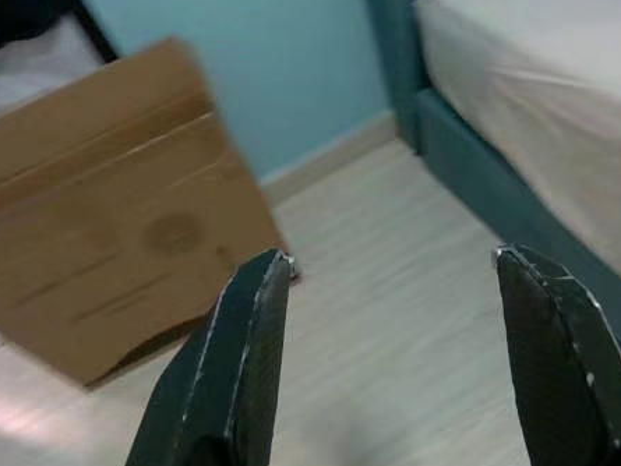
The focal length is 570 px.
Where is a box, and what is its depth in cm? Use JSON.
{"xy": [88, 221], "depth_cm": 78.2}
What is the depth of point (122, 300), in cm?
90.1
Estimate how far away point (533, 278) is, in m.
0.090
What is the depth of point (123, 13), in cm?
82.4
